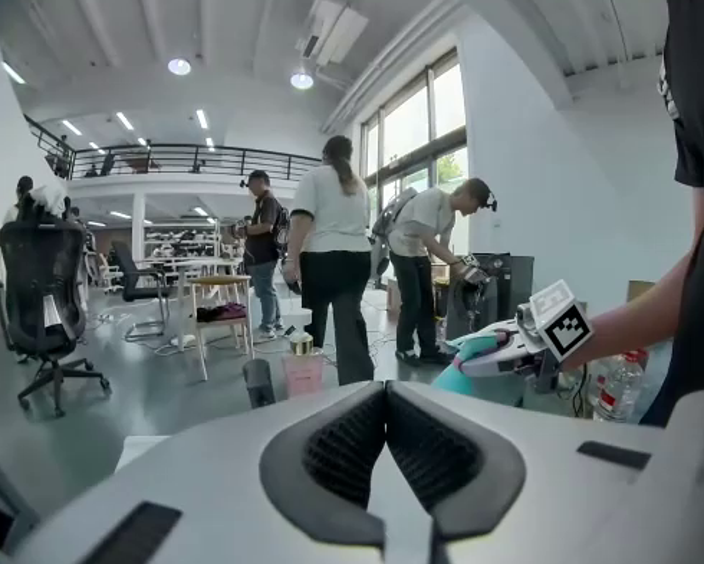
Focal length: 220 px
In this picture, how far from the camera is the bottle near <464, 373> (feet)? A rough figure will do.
1 foot
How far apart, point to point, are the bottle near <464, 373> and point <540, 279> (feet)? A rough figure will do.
8 feet
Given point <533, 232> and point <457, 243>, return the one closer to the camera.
Point <533, 232>
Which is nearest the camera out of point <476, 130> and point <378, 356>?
Point <378, 356>
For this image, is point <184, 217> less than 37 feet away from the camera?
Yes
